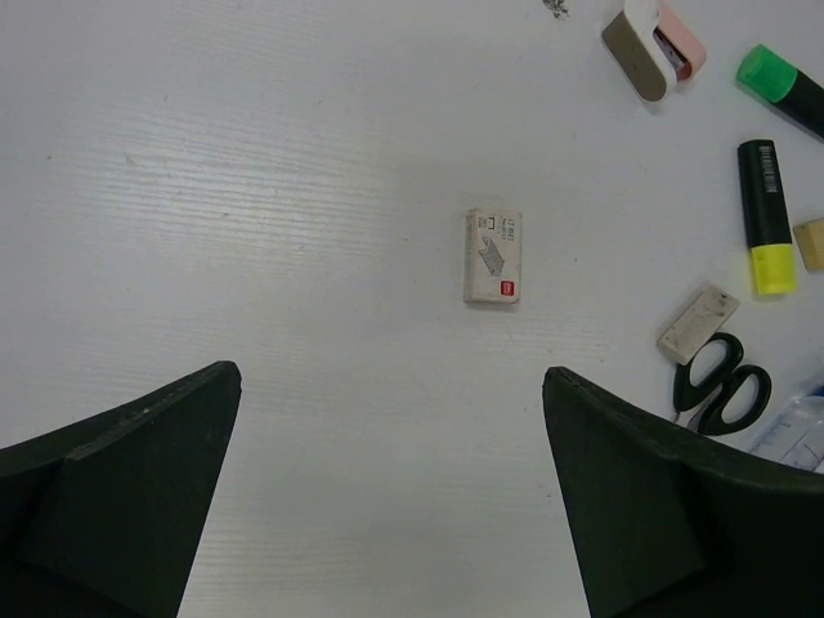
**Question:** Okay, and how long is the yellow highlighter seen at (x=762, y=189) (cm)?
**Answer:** close to 10.4 cm

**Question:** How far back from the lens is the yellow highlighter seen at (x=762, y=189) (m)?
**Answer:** Close to 0.330 m.

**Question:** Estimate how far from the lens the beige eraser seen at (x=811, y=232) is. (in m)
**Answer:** I'd say 0.339 m.

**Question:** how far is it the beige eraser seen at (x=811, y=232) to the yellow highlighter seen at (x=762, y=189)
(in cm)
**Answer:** roughly 4.9 cm

